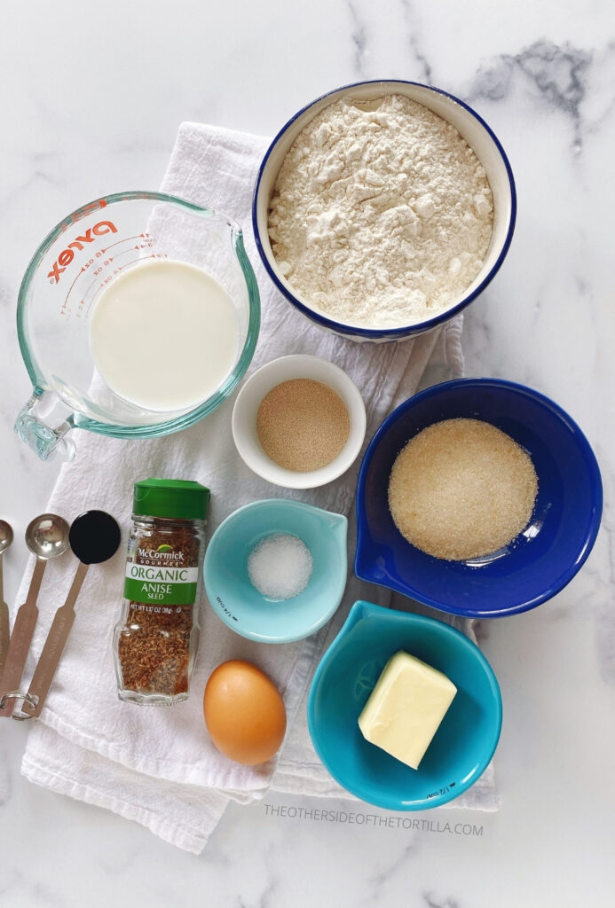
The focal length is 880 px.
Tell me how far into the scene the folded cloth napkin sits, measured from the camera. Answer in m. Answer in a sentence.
The image puts the folded cloth napkin at a depth of 0.48 m.

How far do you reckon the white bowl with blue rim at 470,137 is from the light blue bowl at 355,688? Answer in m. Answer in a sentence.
The actual distance between the white bowl with blue rim at 470,137 and the light blue bowl at 355,688 is close to 0.28 m.

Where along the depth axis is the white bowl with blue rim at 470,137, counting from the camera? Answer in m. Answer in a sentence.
The white bowl with blue rim at 470,137 sits 0.41 m from the camera.

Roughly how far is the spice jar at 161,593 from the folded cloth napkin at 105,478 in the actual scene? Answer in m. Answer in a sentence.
The 3D distance between the spice jar at 161,593 and the folded cloth napkin at 105,478 comes to 0.07 m.

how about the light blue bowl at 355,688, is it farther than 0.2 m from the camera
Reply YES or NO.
YES

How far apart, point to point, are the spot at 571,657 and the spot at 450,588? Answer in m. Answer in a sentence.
Taking depth into account, the spot at 571,657 and the spot at 450,588 are 0.10 m apart.

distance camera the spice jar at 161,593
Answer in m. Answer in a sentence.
Along the camera's viewing axis, the spice jar at 161,593 is 0.45 m out.

